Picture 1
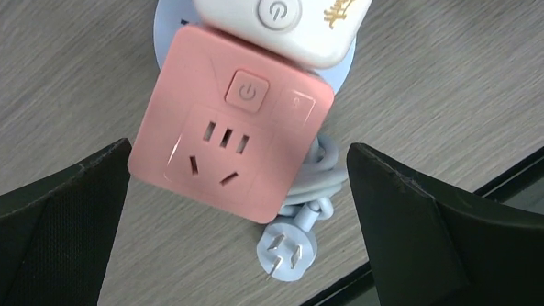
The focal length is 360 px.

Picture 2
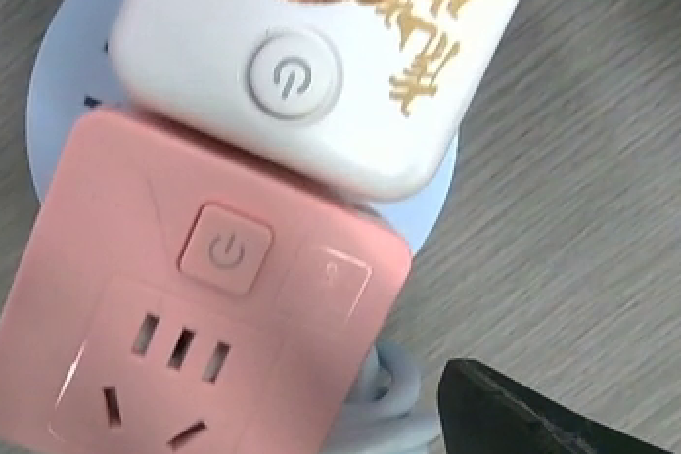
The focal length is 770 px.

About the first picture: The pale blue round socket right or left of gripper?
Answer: Left.
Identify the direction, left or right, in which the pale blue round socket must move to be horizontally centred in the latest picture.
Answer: Right.
